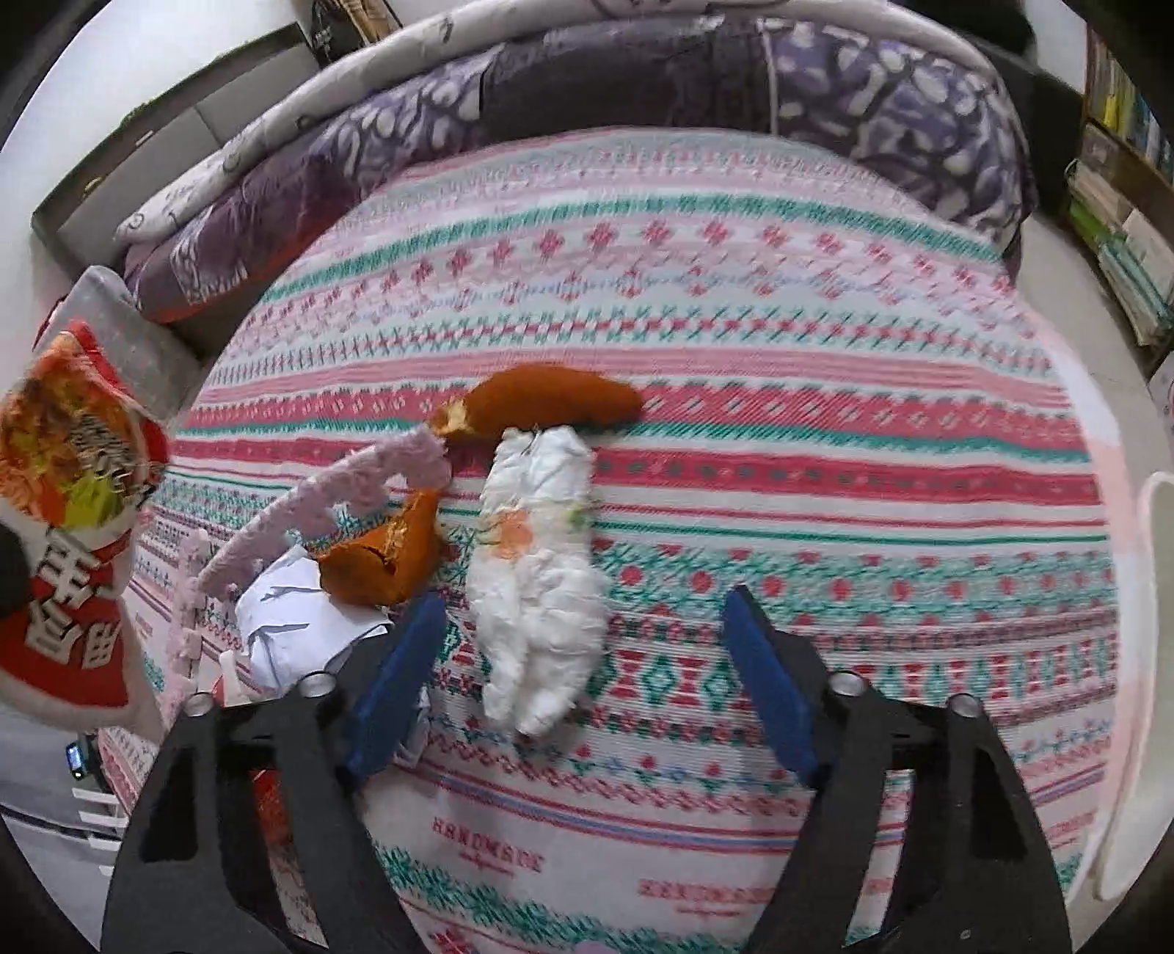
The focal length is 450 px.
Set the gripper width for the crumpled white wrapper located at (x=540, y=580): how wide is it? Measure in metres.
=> about 0.039m
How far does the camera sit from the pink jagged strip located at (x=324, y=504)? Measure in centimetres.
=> about 15.7cm
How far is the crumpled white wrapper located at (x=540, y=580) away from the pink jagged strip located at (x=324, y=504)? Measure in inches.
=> about 4.0in
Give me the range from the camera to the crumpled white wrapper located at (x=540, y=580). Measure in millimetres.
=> about 116mm
